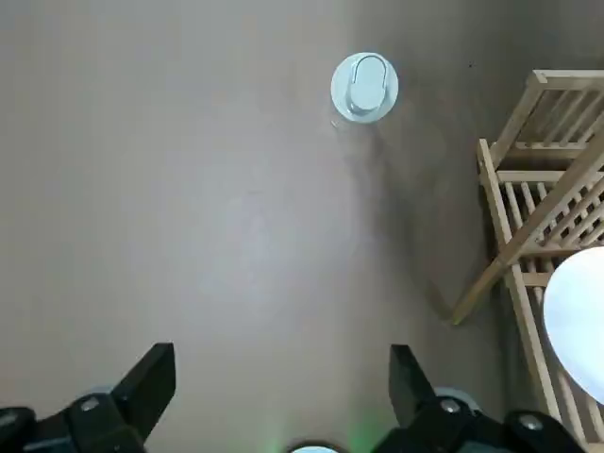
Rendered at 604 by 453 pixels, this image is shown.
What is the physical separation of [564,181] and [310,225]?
0.34 m

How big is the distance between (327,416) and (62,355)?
0.50m

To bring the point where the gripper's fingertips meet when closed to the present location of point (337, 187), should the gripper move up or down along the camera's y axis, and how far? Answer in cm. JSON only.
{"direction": "up", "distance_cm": 12.0}

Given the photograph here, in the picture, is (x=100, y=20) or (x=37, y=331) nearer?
(x=100, y=20)

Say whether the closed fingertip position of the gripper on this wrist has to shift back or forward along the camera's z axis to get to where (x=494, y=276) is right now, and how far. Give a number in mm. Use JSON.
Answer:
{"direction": "forward", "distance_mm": 319}

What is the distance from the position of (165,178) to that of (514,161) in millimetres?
529

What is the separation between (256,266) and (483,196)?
0.38 metres

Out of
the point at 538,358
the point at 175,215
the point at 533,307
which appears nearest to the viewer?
the point at 538,358

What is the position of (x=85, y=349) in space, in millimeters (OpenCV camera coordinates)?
(-396, 214, 659)

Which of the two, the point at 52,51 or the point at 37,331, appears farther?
the point at 37,331

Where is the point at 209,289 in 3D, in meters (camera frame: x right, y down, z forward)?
(-0.161, 0.098, 0.624)

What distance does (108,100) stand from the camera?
55.3 cm

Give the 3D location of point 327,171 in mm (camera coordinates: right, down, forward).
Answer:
(36, -93, 566)

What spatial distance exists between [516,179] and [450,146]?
10.4 cm

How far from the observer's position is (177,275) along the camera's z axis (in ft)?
2.03

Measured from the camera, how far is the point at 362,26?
1.694 feet

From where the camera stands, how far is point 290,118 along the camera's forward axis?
1.802 ft

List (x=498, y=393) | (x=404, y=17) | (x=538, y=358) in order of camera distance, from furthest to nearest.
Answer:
(x=498, y=393), (x=404, y=17), (x=538, y=358)

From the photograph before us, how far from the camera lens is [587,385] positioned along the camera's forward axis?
0.38 meters

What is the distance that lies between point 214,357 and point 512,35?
693mm

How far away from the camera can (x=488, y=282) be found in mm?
489

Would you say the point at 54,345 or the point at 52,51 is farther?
the point at 54,345

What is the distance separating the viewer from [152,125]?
0.56 metres

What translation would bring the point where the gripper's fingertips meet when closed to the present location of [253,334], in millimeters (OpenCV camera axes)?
(-80, 130, 485)

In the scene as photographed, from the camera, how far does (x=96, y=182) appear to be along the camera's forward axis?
0.58 metres

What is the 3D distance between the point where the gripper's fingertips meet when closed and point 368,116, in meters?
0.23

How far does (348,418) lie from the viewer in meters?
0.67
